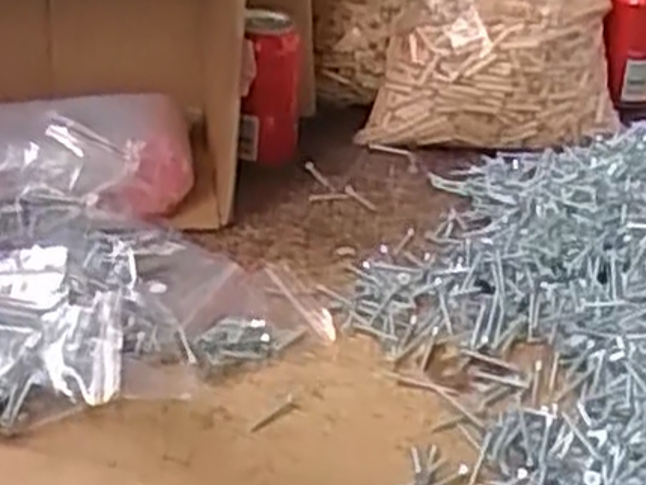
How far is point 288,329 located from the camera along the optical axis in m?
0.61

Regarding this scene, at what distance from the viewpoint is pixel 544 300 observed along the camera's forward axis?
0.64 meters

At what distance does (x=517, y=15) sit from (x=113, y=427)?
49.2 cm

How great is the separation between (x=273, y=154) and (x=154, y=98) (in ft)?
0.34

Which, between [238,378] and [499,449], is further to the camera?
[238,378]

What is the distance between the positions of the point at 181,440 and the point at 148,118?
29.5 cm

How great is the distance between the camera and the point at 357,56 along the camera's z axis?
945 mm

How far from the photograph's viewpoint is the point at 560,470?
50.2cm

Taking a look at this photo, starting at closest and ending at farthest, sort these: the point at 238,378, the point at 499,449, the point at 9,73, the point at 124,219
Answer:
1. the point at 499,449
2. the point at 238,378
3. the point at 124,219
4. the point at 9,73

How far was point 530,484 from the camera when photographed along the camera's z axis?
503 millimetres

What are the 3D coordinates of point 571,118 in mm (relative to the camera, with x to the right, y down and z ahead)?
(198, -100, 864)

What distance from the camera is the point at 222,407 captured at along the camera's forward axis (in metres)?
0.56

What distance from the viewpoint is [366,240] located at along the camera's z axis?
0.73 m

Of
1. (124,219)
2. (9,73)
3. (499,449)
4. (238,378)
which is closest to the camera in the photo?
(499,449)

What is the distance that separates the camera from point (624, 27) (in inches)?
38.01

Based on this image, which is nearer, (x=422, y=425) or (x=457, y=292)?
(x=422, y=425)

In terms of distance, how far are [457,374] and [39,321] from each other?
0.23 metres

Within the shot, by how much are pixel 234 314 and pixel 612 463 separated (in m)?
0.22

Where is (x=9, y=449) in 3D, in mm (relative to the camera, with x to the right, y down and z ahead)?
(-157, 104, 515)

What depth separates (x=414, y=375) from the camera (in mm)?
589

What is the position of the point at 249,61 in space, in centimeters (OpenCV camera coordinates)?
(-4.9, -11.9, 68.8)

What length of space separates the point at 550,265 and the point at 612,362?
11.5cm

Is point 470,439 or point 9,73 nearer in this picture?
point 470,439
